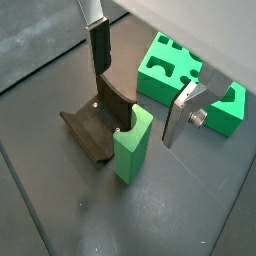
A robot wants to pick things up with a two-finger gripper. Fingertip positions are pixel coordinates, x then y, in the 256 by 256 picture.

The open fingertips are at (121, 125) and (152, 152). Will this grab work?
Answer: Yes

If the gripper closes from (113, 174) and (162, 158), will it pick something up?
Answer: No

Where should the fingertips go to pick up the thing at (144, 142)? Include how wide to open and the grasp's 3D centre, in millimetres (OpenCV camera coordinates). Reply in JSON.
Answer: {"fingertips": [[109, 147], [155, 136]], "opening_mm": 77, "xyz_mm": [13, 17, 253]}

